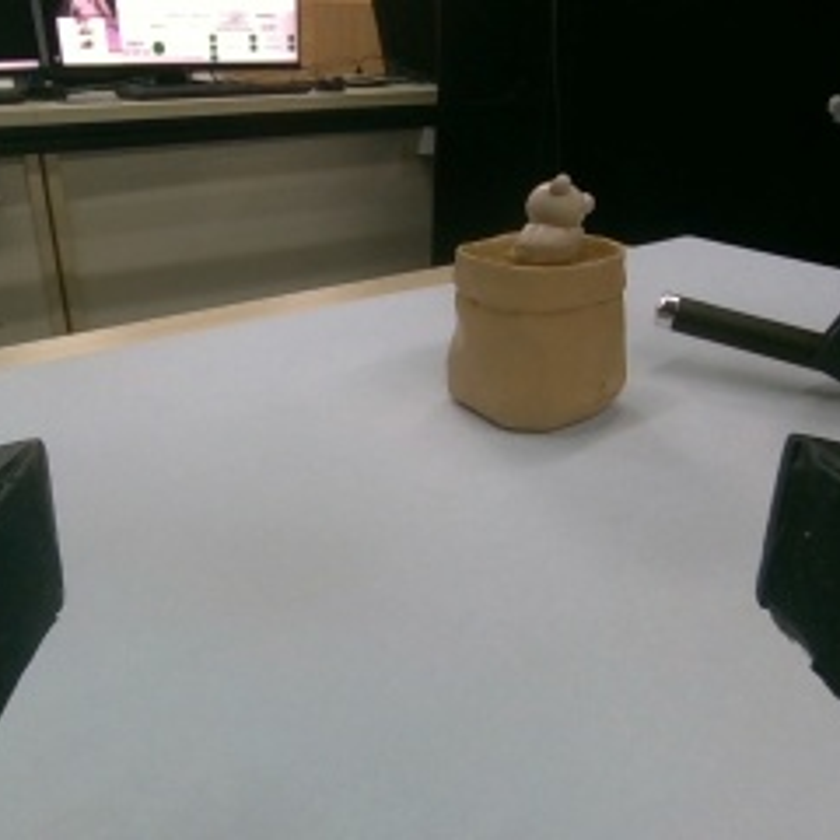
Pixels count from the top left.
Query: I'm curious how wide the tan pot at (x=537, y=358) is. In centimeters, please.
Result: 7.7
